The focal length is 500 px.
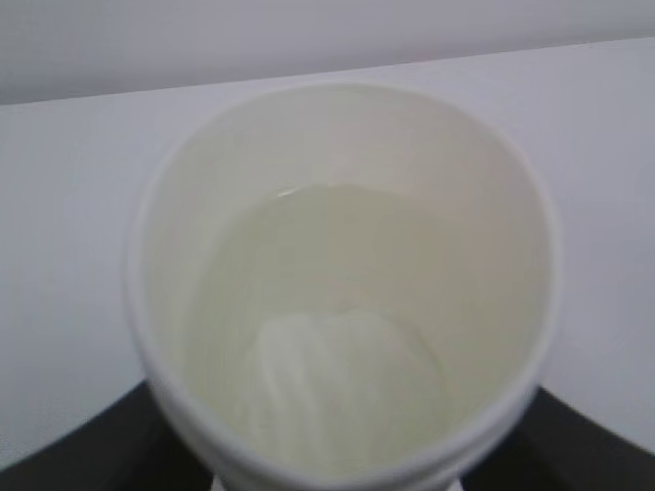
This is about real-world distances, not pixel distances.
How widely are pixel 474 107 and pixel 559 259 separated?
138 mm

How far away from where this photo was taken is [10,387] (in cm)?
15.1

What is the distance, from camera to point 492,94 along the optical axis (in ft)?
1.059

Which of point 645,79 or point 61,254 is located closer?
point 61,254

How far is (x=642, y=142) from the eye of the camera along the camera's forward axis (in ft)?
0.908

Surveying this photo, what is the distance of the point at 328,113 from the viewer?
0.104 meters

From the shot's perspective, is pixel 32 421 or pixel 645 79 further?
pixel 645 79

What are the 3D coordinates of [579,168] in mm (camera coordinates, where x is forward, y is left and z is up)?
(254, -126, 30)

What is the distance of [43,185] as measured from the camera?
23.3cm

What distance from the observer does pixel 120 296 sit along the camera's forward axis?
181mm

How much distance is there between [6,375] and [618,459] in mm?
162

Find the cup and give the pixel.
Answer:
[348, 205]

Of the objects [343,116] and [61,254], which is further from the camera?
[61,254]

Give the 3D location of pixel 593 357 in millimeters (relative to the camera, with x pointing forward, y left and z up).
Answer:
(163, -85, -41)

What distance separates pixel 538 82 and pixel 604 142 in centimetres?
8.2

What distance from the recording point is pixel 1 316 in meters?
0.172

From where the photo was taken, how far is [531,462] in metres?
0.066
